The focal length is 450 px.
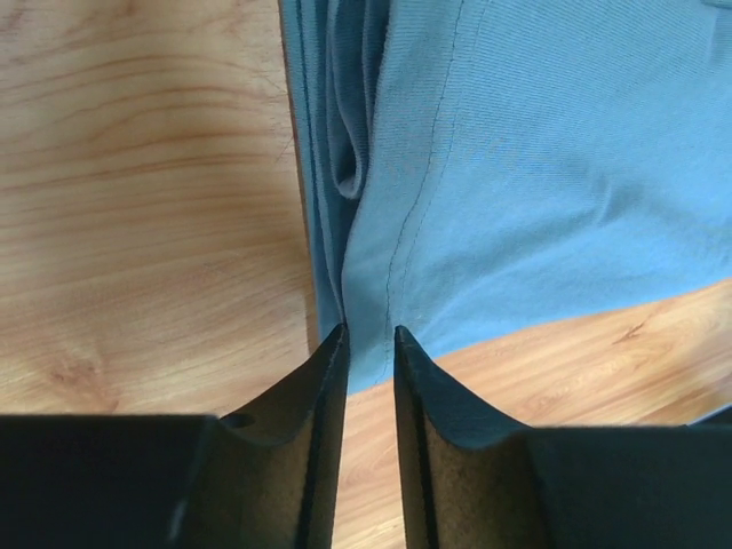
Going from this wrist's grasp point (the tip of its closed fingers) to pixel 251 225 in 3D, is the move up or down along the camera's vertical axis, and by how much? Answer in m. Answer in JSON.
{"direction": "up", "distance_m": 0.035}

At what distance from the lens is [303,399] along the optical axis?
0.284 feet

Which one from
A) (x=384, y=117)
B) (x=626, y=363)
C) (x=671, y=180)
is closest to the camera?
(x=384, y=117)

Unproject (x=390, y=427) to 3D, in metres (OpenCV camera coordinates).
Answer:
(0.008, 0.074, 0.220)

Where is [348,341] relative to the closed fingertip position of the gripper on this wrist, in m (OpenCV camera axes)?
(-0.007, 0.000, -0.006)

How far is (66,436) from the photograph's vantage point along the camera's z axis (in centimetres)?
3.3

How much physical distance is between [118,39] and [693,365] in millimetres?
431

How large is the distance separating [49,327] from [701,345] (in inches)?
16.15

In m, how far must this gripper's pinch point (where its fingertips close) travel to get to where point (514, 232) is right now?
0.07

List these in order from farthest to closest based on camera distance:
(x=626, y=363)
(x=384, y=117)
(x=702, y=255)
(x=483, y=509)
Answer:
(x=626, y=363) > (x=702, y=255) > (x=384, y=117) > (x=483, y=509)

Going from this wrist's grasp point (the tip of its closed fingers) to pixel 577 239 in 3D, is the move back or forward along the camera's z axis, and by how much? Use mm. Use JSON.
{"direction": "forward", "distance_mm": 32}

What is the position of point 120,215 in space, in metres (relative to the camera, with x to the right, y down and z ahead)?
(-0.063, -0.015, 0.110)

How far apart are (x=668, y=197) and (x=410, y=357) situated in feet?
0.51

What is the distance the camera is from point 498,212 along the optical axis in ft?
0.51

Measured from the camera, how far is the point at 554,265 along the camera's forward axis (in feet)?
0.62

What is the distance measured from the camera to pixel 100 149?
99mm

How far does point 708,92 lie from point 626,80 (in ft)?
0.15

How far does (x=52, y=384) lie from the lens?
12.9 centimetres

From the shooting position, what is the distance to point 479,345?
0.21 m

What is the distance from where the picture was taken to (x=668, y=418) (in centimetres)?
42.1

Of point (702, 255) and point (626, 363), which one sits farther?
point (626, 363)

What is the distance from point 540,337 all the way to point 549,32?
0.496 ft

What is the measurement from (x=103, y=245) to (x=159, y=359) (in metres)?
0.04

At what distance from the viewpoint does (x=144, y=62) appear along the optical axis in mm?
94

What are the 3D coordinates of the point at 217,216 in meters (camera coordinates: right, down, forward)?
(-0.042, -0.016, 0.120)

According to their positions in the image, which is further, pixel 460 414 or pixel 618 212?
pixel 618 212
